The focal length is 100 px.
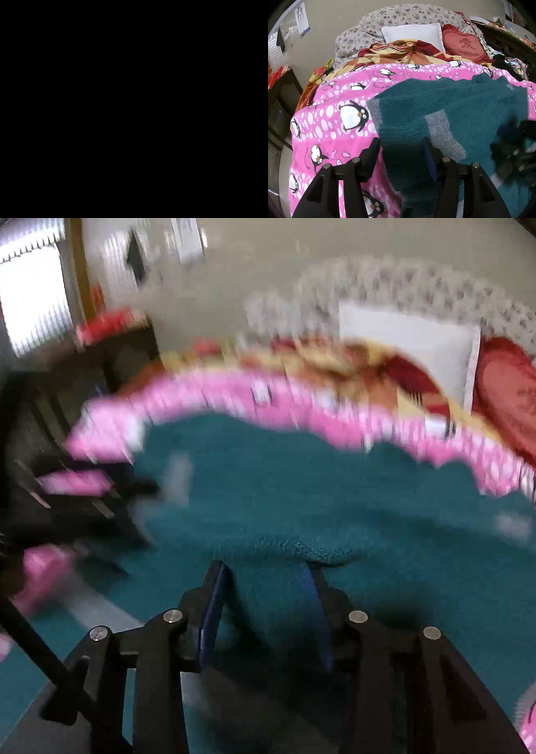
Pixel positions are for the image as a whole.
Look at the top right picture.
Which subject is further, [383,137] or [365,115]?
[365,115]

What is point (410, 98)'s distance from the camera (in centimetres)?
13.4

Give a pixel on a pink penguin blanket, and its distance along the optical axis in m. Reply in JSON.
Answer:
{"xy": [334, 126], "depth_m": 0.148}

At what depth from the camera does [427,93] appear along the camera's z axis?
0.139 meters

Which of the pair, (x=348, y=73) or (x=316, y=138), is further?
(x=348, y=73)

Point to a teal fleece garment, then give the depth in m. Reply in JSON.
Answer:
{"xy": [460, 109], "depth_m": 0.122}

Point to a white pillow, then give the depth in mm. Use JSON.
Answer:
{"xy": [413, 33], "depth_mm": 494}

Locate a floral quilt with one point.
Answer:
[402,15]

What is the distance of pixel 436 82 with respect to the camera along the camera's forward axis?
0.550 ft

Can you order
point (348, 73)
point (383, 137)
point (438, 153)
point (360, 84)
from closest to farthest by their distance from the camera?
1. point (438, 153)
2. point (383, 137)
3. point (360, 84)
4. point (348, 73)

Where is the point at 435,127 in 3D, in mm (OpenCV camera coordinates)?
(41, 18, 118)

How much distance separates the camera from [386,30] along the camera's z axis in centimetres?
50.4

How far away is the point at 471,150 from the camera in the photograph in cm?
9.5

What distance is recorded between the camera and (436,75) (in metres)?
0.329

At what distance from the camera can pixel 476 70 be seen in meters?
0.316

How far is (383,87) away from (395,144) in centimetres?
10.5

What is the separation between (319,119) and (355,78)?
0.577ft

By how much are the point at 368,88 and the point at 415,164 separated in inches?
5.85

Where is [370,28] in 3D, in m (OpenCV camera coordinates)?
(-0.209, -0.588, 0.517)

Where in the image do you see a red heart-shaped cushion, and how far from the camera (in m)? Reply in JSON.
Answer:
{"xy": [464, 45], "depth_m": 0.498}

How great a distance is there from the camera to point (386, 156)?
0.105m

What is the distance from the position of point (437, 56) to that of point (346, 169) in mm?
560
